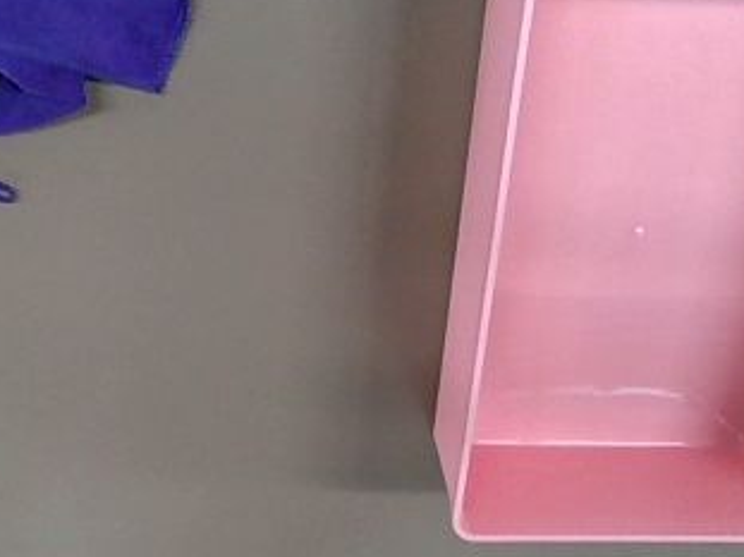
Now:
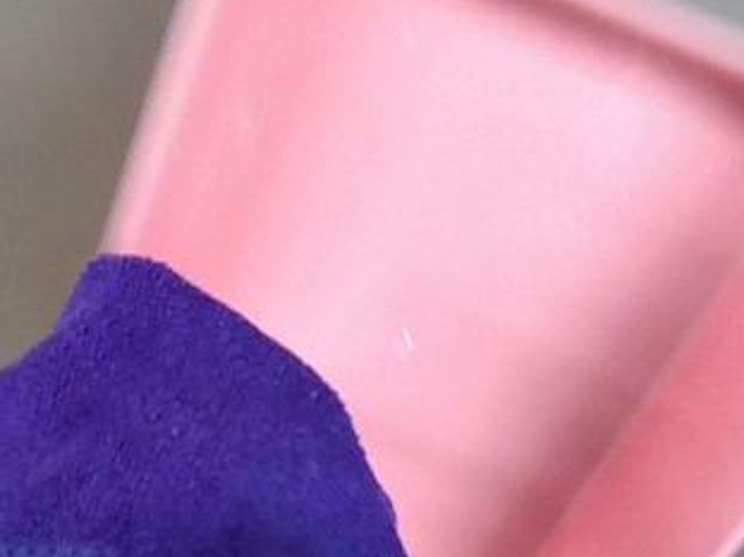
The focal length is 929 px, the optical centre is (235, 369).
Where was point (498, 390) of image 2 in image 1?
[710, 243]
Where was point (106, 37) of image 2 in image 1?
[380, 104]
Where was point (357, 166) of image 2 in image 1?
[572, 125]
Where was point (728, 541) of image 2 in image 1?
out of view
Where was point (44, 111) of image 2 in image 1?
[347, 169]
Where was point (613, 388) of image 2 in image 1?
out of view
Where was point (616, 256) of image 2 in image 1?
out of view
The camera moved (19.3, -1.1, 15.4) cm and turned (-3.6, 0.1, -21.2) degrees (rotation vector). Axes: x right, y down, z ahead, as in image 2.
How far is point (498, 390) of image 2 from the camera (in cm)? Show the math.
Match in image 1: (710, 243)
Lens distortion: small
Corrected for the turn = (710, 243) rotated by (3.6, -0.1, 21.2) degrees = (734, 366)
Parallax in x = 734 - 498 = 236 px
Pixels from centre = 734 - 235 = 499 px
Depth = (focal length * move right - pixels from centre * move ahead) / parallax = (929 * 19.3 - 499 * 15.4) / 236 = (17929.7 - 7684.6) / 236 = 10245.1 / 236 = 43.4 cm
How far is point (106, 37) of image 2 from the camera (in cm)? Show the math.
Match in image 1: (380, 104)
Lens distortion: small
Corrected for the turn = (380, 104) rotated by (3.6, -0.1, 21.2) degrees = (479, 113)
Parallax in x = 479 - 106 = 373 px
Pixels from centre = 479 - 235 = 244 px
Depth = (focal length * move right - pixels from centre * move ahead) / parallax = (929 * 19.3 - 244 * 15.4) / 373 = (17929.7 - 3757.6) / 373 = 14172.1 / 373 = 38.0 cm
